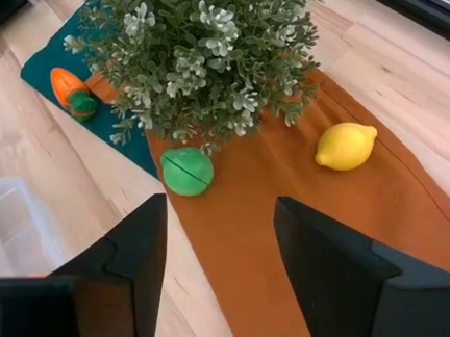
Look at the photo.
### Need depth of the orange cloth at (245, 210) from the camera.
34 cm.

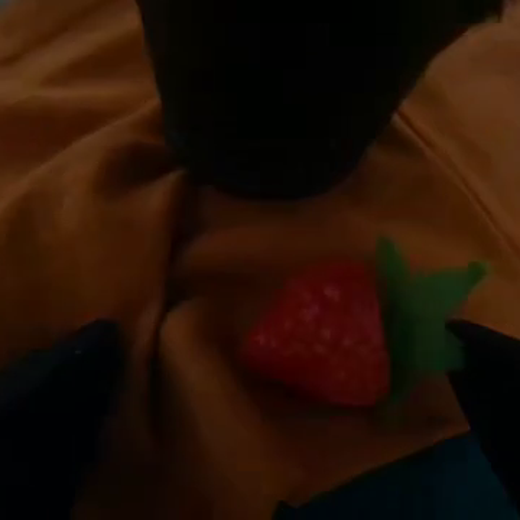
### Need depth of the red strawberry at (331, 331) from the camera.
10 cm.

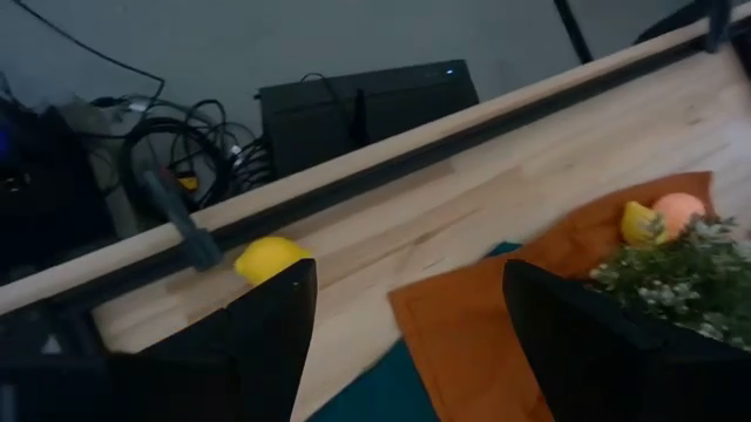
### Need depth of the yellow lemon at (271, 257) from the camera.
31 cm.

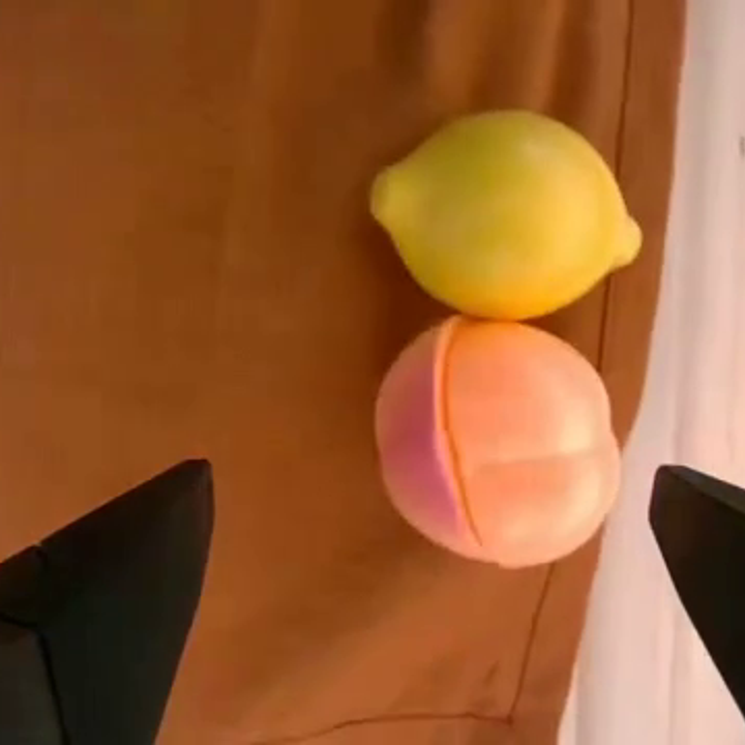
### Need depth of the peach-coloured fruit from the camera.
13 cm.

